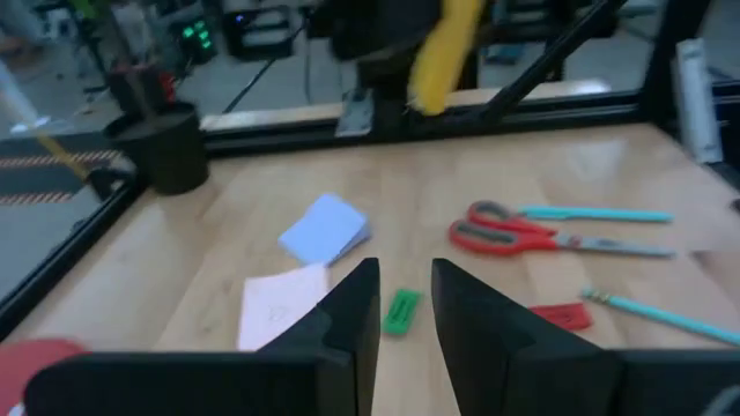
Robot, how far are your fingertips from the small green eraser (inches)? Round it. -> 8
